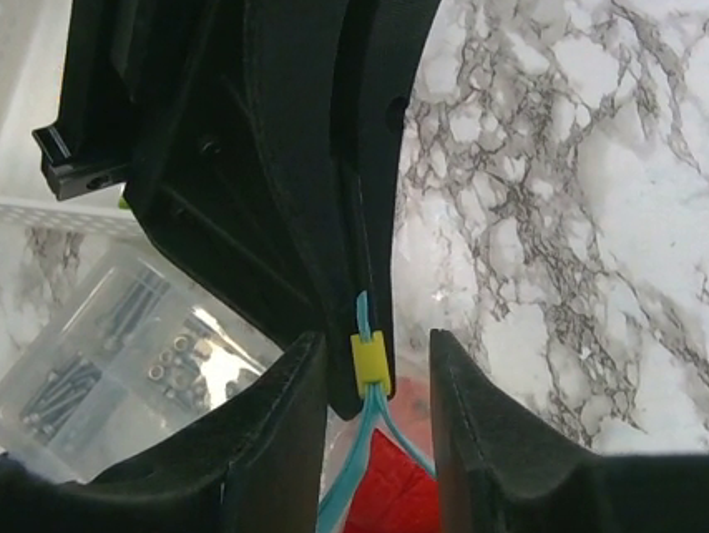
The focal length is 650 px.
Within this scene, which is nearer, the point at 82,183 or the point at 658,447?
the point at 82,183

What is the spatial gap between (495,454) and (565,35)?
444 mm

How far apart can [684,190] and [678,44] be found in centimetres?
11.2

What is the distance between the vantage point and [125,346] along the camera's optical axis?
0.427 metres

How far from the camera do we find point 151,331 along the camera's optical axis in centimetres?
42.9

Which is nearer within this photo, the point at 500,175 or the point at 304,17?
the point at 304,17

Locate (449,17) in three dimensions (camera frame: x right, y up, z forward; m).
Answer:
(0.070, 0.183, 0.473)

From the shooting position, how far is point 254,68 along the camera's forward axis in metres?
0.120

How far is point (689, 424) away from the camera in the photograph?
14.86 inches

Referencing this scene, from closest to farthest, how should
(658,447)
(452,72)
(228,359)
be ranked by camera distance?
(658,447), (228,359), (452,72)

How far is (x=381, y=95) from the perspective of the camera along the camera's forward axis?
14.5 centimetres

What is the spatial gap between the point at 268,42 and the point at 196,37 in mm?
19

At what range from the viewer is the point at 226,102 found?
14.3 centimetres

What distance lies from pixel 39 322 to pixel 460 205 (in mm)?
293

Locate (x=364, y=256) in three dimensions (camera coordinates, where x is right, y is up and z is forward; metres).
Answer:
(0.003, 0.002, 0.159)

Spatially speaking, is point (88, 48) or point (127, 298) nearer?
point (88, 48)

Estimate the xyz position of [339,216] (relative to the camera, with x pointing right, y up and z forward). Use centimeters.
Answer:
(-0.3, 1.2, 15.2)

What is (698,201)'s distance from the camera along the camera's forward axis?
0.412 metres

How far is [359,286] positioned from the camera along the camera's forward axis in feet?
0.530

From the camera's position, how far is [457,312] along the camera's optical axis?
0.414 m

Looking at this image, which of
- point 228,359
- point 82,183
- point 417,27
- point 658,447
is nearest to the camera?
point 417,27

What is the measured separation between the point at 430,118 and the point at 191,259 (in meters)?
0.308

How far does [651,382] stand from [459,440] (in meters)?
0.350
